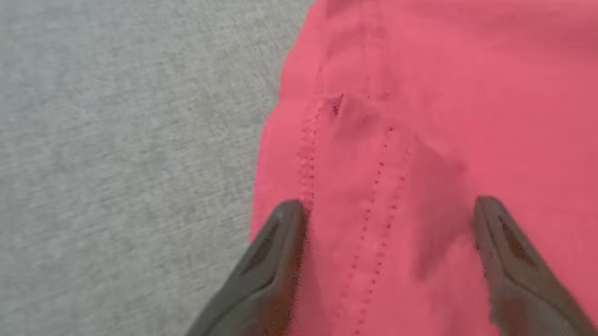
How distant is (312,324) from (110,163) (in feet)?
0.241

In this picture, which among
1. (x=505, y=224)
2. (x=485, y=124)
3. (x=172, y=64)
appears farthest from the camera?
(x=172, y=64)

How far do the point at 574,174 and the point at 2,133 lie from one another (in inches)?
6.05

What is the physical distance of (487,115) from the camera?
0.108 m

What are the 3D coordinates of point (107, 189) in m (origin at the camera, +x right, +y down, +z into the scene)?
(-0.049, 0.006, 0.124)

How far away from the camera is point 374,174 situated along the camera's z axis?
0.317 ft

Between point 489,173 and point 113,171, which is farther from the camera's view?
point 113,171

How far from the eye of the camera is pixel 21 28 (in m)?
0.163

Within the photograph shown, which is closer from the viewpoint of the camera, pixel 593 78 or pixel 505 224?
pixel 505 224

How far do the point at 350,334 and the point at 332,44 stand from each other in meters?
0.077

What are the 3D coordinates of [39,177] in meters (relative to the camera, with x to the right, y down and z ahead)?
(-0.067, 0.003, 0.128)

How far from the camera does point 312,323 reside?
3.49 inches

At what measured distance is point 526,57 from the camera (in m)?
0.115

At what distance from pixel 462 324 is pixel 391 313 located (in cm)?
1.4

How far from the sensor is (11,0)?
0.565ft

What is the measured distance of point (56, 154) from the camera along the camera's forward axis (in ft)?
0.433

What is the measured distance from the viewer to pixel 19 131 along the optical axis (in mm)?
137

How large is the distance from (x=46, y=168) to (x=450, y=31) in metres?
0.118

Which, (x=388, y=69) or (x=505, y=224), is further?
(x=388, y=69)

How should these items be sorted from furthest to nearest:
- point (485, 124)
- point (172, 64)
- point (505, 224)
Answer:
point (172, 64)
point (485, 124)
point (505, 224)

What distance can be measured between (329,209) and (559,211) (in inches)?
2.08

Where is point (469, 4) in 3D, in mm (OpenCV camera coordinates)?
(50, -49, 124)

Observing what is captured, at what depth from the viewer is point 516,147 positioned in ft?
0.336
